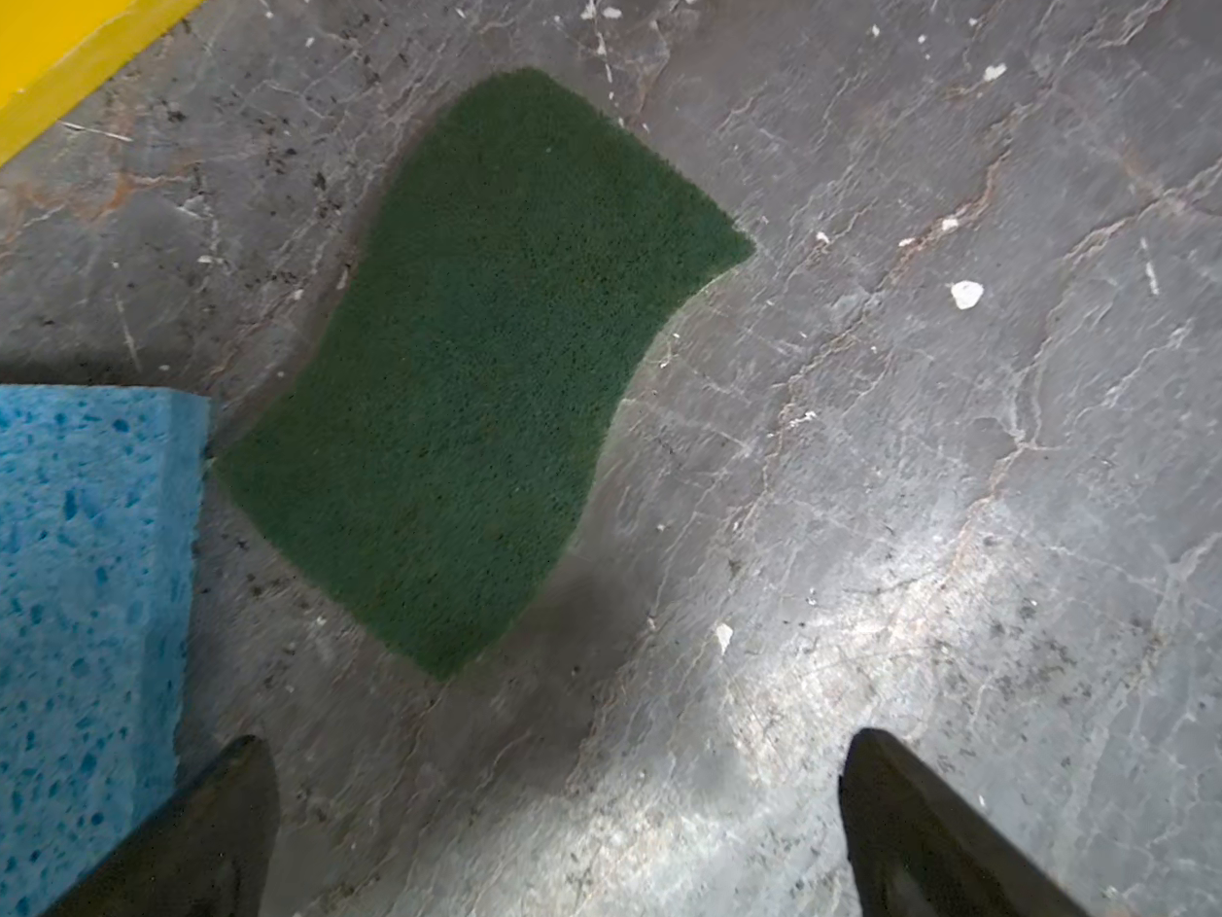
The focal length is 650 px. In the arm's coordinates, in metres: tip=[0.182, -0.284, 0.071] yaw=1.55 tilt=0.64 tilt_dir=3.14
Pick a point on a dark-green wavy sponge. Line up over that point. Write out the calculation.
Dark-green wavy sponge: pixel (485, 360)
Where the gripper would land: (563, 689)
Gap right in the image: about -0.015 m
Gap up in the image: about 0.067 m
Image right, in the arm's axes = (cos(yaw), sin(yaw)) = (cos(1.55), sin(1.55)) = (0.021, 1.000)
Image up, in the arm's axes = (-sin(yaw), cos(yaw)) = (-1.000, 0.021)
Move = gap right * image right + gap up * image up = -0.015 * (0.021, 1.000) + 0.067 * (-1.000, 0.021) = (-0.067, -0.014) m
Goal = tip + move = (0.182, -0.284) + (-0.067, -0.014) = (0.115, -0.298) m
Length of the move = sqrt((-0.067)^2 + (-0.014)^2) = 0.068 m
Lined up already (within 0.02 m)? 0.068 >= 0.02, so no
